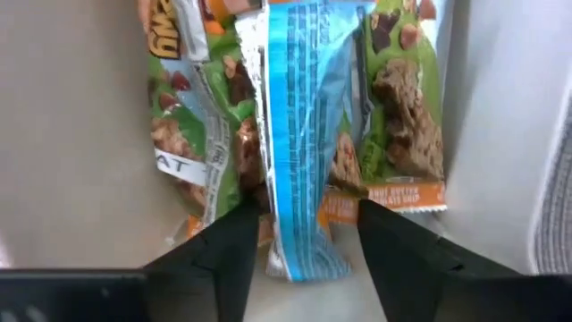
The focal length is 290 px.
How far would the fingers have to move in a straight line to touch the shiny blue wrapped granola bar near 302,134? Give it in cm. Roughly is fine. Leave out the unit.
4
